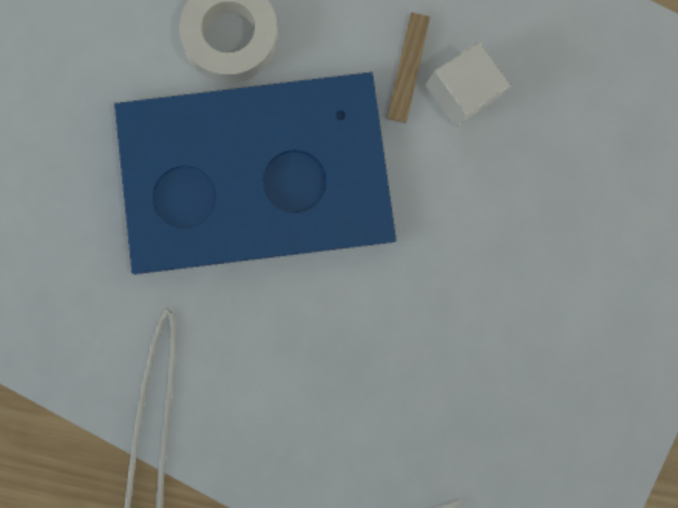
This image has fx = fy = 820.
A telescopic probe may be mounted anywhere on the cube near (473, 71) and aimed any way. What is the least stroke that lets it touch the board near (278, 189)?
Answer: 32mm
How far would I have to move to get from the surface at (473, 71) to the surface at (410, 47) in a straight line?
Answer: 48mm
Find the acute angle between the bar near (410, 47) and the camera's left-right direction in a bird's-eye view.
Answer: 77°
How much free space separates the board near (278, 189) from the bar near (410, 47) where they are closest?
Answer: 6mm
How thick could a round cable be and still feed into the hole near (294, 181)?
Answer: 38mm
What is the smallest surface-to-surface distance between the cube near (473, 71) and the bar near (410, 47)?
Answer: 6mm
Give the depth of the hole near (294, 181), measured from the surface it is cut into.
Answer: 6mm
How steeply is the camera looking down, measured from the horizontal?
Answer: 84°
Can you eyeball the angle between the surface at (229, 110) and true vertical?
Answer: 90°
